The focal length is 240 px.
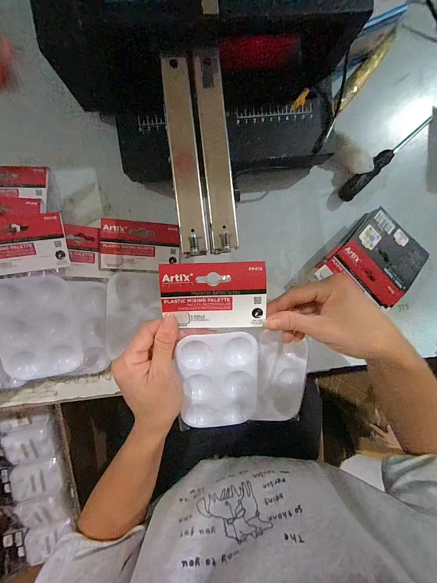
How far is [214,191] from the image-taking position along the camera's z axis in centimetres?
22.8

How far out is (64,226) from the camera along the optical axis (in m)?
0.286

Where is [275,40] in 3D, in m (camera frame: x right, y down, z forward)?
(0.056, -0.245, 0.234)

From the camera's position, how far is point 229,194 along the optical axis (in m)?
0.229

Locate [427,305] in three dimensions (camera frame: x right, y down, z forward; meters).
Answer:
(0.330, 0.022, 0.377)

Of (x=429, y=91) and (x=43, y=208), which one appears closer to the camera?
(x=43, y=208)

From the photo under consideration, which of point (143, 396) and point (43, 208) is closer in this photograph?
point (143, 396)

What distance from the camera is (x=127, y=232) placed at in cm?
31.2

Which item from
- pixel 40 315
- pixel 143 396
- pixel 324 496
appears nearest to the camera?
pixel 143 396

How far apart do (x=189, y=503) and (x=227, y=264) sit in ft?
0.819

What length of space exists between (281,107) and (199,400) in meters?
0.354

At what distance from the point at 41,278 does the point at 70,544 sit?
0.927 feet

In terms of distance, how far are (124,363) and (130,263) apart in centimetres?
15.5

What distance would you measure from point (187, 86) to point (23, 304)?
0.293 m

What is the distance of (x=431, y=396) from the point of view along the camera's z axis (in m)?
0.232

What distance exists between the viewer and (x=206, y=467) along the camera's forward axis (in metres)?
0.303

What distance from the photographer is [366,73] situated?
324 mm

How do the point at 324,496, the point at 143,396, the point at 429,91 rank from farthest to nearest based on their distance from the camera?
the point at 429,91 > the point at 324,496 > the point at 143,396

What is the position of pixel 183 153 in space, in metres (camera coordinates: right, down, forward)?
(-0.033, -0.130, 0.225)

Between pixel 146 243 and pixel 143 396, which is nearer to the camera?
pixel 143 396

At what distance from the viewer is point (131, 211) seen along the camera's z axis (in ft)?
1.069

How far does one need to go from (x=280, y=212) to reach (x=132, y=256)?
0.218 metres

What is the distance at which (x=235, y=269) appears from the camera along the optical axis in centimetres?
22.4
